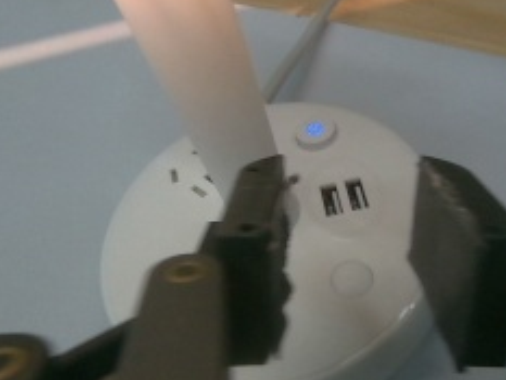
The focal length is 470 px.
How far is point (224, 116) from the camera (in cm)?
11.4
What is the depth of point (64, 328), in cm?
17.5
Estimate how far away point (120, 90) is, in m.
0.275
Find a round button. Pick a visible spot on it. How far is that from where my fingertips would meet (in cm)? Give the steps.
Where the fingertips would meet: at (340, 198), depth ≈ 11.2 cm
Round button: at (352, 276), depth ≈ 13.8 cm
Ahead = object depth - fingertip depth = 13.8 - 11.2 = 2.6 cm
Right of the fingertips ≈ 0.6 cm
Down from the fingertips ≈ 2.4 cm
Total distance = √(ahead² + right² + down²) = √(2.6² + 0.6² + 2.4²) = 3.6 cm
